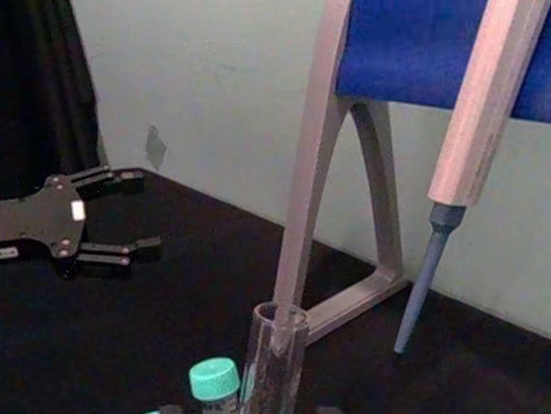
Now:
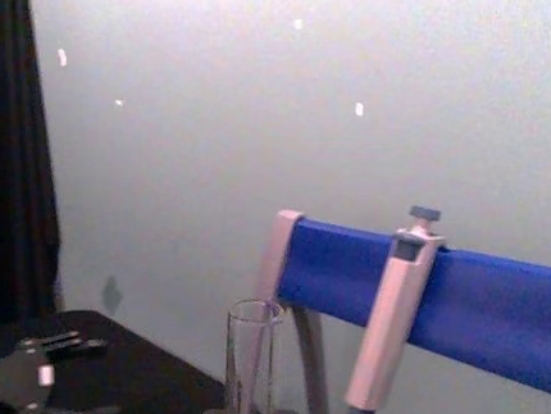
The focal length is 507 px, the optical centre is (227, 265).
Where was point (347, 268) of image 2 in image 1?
[427, 35]
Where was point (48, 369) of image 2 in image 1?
[79, 205]
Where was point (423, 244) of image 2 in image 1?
out of view
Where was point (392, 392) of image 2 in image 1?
[478, 209]
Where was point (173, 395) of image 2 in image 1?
[227, 240]
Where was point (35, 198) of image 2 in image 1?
[61, 50]
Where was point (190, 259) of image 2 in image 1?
[233, 90]
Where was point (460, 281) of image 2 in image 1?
out of view
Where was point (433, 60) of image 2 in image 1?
out of view
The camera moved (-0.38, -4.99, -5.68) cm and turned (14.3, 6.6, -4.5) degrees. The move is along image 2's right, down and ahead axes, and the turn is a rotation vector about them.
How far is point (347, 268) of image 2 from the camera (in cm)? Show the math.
Match in image 1: (427, 35)
Lens distortion: small
Corrected for the turn = (427, 35) rotated by (-14.3, -6.6, 4.5) degrees = (361, 192)
Shift in y = 192 − 268 = -76 px
Pixels from centre = 192 − 265 = -73 px
Depth = (focal length × move down − pixels from centre × move ahead) ÷ shift = (507 × (-4.99) − (-73) × (-5.68)) ÷ (-76) = (-2529.93 − 414.64) ÷ (-76) = -2944.57 ÷ (-76) = 38.7 cm
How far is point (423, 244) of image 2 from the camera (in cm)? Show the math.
Match in image 1: out of view, so can't triangulate
Estimated depth ≈ 31.3 cm
